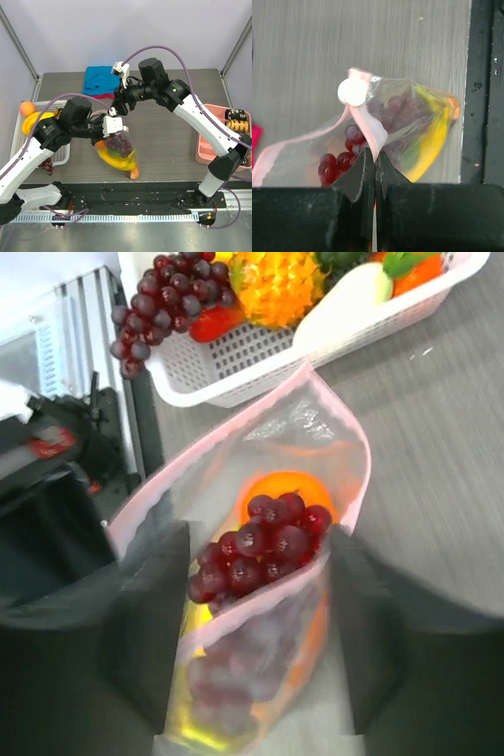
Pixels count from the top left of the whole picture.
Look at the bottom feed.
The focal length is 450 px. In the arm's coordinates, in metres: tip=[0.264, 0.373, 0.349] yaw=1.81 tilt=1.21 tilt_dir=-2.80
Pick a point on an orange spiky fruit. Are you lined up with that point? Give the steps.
Orange spiky fruit: at (277, 274)
Spot straight below the gripper: (344, 599)
Error right in the image ≈ -0.046 m
Error up in the image ≈ 0.319 m
Image right, in the arm's axes = (cos(yaw), sin(yaw)) = (cos(1.81), sin(1.81)) = (-0.237, 0.972)
Image up, in the arm's axes = (-sin(yaw), cos(yaw)) = (-0.972, -0.237)
Move = error right × image right + error up × image up = -0.046 × (-0.237, 0.972) + 0.319 × (-0.972, -0.237) = (-0.299, -0.120) m
Goal = tip + move = (0.264, 0.373) + (-0.299, -0.120) = (-0.035, 0.253) m
Length of the move = √((-0.299)² + (-0.120)²) = 0.322 m
Lined up (within 0.02 m)? 0.322 ≥ 0.02, so no
